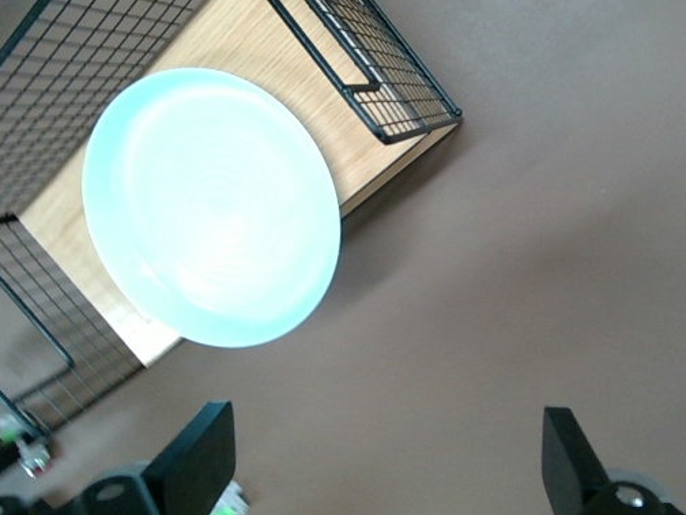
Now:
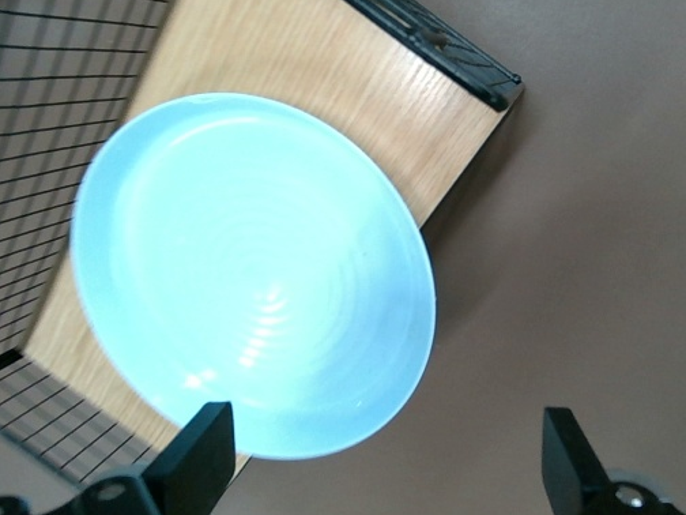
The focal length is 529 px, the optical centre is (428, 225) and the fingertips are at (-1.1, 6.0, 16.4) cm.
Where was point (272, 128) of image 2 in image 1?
[256, 106]
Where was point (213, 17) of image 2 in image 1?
[235, 16]
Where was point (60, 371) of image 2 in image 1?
[44, 239]
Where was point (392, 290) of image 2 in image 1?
[311, 241]
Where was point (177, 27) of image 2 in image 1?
[207, 15]
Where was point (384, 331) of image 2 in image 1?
[298, 271]
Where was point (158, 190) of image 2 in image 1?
[160, 126]
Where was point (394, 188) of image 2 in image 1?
[329, 171]
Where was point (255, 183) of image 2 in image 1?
[233, 140]
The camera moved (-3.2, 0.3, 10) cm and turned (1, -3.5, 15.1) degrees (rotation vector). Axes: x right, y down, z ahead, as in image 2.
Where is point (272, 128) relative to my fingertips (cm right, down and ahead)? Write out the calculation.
Match in image 1: (256, 106)
Lens distortion: small
With the camera's turn undone = (256, 106) rotated by (-1, 3.5, -15.1) degrees = (268, 161)
Disparity in y = 161 − 128 = 33 px
Pixels from centre = 161 − 225 = -64 px
Depth = (focal length × move down − pixels from centre × move ahead) / disparity = (529 × 0.3 − (-64) × 10) / 33 = (158.7 − (-640)) / 33 = 798.7 / 33 = 24.2 cm
Right of the camera = (x − centre x) × depth / focal length = (272 − 428) × 24.2 / 529 = -7.1 cm
Down from the camera = (y − centre y) × depth / focal length = (128 − 225) × 24.2 / 529 = -4.4 cm
Offset = (right, down, depth) − fingertips = (-7.1, -4.4, 24.2) − (-1.1, 6.0, 16.4) = (-6.0, -10.4, 7.8) cm
Would the fingertips close on that exact spot? no
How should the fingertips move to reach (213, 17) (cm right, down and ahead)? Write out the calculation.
Match in image 1: (235, 16)
Lens distortion: small
With the camera's turn undone = (235, 16) rotated by (-1, 3.5, -15.1) degrees = (227, 83)
Disparity in y = 83 − 17 = 66 px
Pixels from centre = 83 − 225 = -142 px
Depth = (focal length × move down − pixels from centre × move ahead) / disparity = (529 × 0.3 − (-142) × 10) / 66 = (158.7 − (-1420)) / 66 = 1578.7 / 66 = 23.9 cm
Right of the camera = (x − centre x) × depth / focal length = (213 − 428) × 23.9 / 529 = -9.7 cm
Down from the camera = (y − centre y) × depth / focal length = (17 − 225) × 23.9 / 529 = -9.4 cm
Offset = (right, down, depth) − fingertips = (-9.7, -9.4, 23.9) − (-1.1, 6.0, 16.4) = (-8.6, -15.4, 7.5) cm
Would the fingertips close on that exact spot? no
